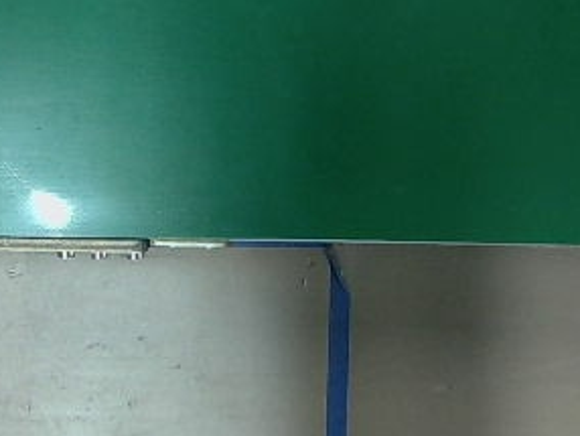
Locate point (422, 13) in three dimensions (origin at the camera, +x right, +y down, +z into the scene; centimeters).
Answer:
(5.3, -8.2, 37.5)

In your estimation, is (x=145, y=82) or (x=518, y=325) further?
(x=518, y=325)

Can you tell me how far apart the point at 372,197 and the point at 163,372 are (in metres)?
0.149

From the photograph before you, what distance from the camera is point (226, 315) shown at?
0.459m

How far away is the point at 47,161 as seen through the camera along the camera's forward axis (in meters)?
0.376

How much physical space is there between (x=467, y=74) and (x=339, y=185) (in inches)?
2.68

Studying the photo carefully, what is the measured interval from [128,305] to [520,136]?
201 millimetres

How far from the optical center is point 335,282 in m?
0.458

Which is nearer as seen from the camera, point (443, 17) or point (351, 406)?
point (443, 17)

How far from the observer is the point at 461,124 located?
15.02 inches

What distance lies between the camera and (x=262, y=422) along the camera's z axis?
1.533 ft

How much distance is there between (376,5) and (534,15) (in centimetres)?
6.3

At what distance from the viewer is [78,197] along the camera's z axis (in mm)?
378

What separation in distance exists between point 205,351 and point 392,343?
0.091 m

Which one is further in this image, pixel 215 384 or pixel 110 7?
pixel 215 384

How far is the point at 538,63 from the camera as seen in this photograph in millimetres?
380

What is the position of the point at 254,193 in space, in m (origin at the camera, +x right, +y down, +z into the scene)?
(-0.014, -0.010, 0.381)

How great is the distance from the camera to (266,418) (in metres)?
0.467

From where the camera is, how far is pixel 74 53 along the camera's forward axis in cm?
37.1

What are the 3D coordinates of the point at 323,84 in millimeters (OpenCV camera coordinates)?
(13, -54, 377)

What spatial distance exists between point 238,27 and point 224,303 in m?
0.146
